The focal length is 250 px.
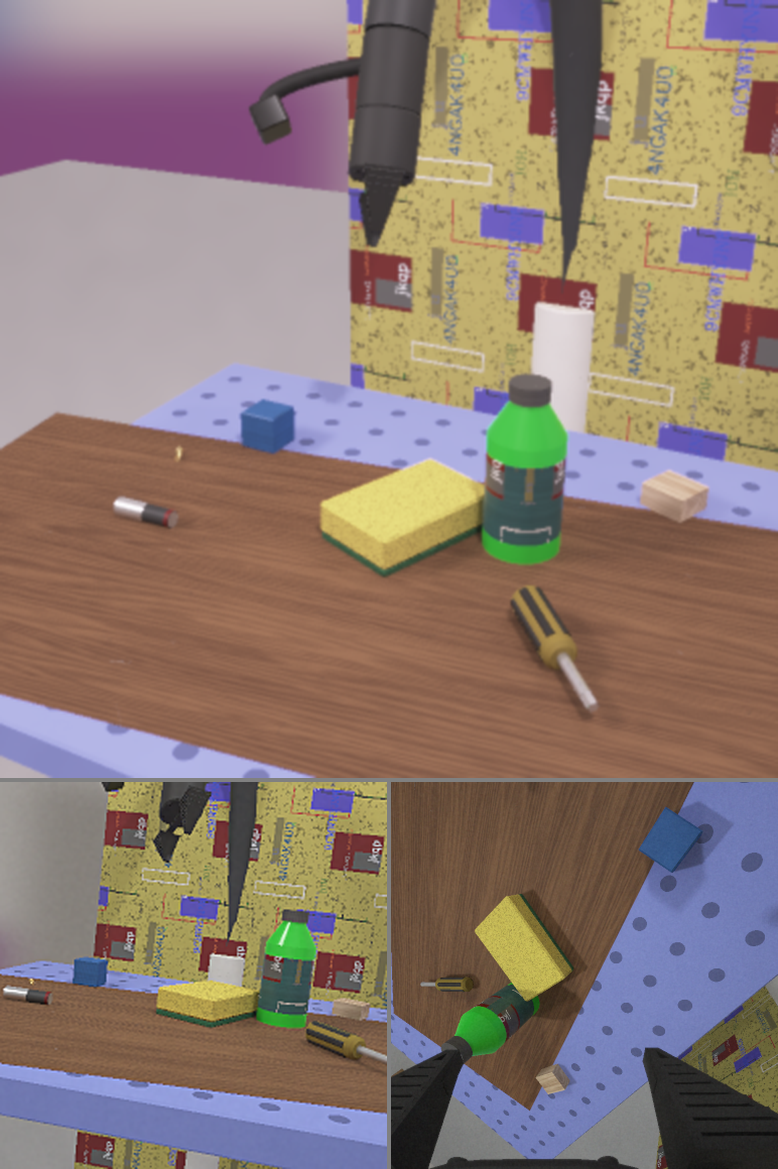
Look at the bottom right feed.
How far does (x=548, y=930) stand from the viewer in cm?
30.4

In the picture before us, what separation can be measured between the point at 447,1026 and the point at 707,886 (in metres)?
0.469

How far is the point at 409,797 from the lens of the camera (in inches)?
11.89

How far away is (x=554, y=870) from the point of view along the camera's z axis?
274mm

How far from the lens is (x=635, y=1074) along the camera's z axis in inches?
13.45

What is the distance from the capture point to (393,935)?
1.362ft

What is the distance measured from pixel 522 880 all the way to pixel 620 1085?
1.004 ft

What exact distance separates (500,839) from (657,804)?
17.2 centimetres

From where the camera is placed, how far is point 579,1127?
0.429 meters

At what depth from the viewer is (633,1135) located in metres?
1.700

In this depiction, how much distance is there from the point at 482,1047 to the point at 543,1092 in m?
0.210

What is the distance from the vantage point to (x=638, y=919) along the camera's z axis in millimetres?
263

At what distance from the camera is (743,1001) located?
25.8 centimetres

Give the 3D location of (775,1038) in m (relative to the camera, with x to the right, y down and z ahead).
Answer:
(0.450, 0.149, 0.614)

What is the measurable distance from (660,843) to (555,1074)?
0.325m

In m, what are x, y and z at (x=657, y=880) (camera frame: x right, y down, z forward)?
(0.069, -0.092, 0.243)

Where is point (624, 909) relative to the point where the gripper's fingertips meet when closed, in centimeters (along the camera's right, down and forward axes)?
(5.5, -10.4, 15.6)

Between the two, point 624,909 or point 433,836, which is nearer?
point 624,909

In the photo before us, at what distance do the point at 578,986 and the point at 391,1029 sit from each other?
497 mm

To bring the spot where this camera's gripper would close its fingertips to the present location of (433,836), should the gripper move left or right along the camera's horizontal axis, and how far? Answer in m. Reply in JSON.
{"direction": "left", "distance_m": 0.181}

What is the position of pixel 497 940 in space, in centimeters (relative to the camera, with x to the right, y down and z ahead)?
(-10.8, -4.3, 29.9)
